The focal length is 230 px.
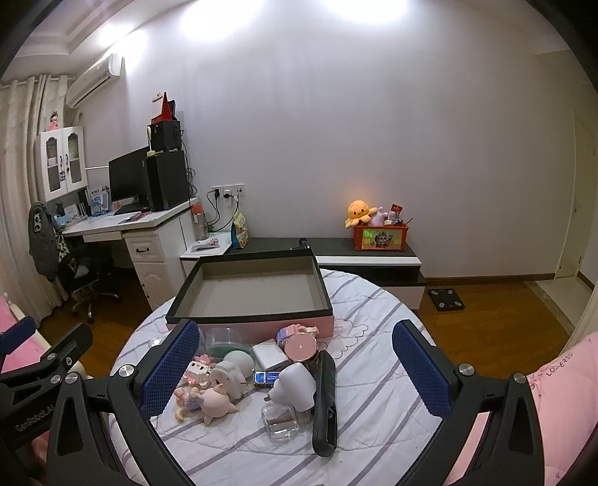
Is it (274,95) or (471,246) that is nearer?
(274,95)

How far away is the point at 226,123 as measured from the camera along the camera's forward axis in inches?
51.52

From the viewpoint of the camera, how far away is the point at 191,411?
0.233 metres

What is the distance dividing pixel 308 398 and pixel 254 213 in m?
1.443

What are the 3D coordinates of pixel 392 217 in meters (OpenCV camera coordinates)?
(0.637, -0.255, 1.387)

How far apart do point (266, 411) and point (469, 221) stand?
1.845 metres

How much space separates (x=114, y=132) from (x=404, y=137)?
2.334m

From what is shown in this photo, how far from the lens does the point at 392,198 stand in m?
1.408

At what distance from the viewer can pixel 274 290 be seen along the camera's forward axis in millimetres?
493

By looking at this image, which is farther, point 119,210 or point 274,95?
point 119,210

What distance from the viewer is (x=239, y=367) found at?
0.277 meters

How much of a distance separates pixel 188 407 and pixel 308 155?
142.5 cm

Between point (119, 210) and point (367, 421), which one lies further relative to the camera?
point (119, 210)

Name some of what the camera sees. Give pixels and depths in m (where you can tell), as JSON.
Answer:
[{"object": "orange plush octopus", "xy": [359, 211], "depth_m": 1.306}, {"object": "white plug adapter", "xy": [293, 385], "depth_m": 0.236}, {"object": "clear glass bottle", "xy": [280, 420]}, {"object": "shallow open box", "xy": [254, 295], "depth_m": 0.476}]

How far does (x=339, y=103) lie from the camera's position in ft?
3.906

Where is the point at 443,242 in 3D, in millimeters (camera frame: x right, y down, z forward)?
(1127, -104, 1476)

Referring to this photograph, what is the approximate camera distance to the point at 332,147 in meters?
1.322

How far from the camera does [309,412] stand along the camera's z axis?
0.230 m
